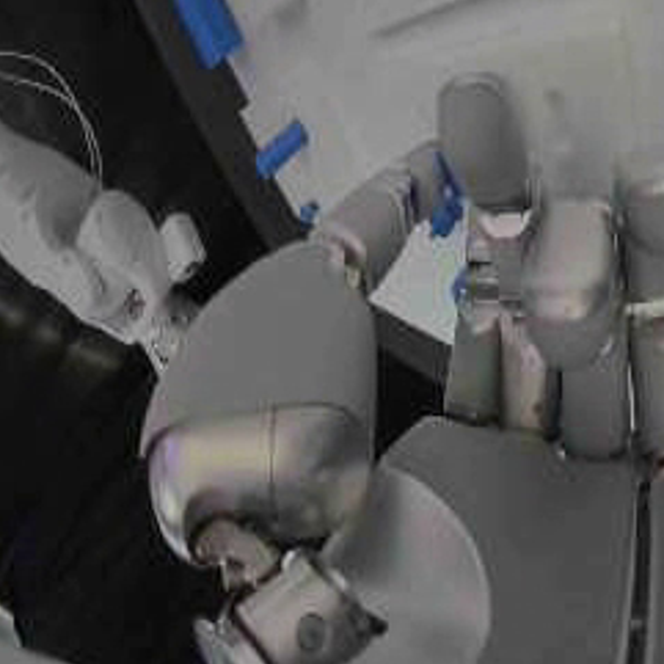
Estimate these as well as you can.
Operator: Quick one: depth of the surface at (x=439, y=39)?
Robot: 4.8 in
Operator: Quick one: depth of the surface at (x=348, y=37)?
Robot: 6.4 in
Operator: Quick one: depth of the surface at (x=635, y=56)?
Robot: 2.7 in
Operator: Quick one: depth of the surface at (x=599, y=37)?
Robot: 2.8 in
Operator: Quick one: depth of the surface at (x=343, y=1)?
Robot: 5.8 in
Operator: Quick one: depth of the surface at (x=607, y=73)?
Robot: 2.9 in
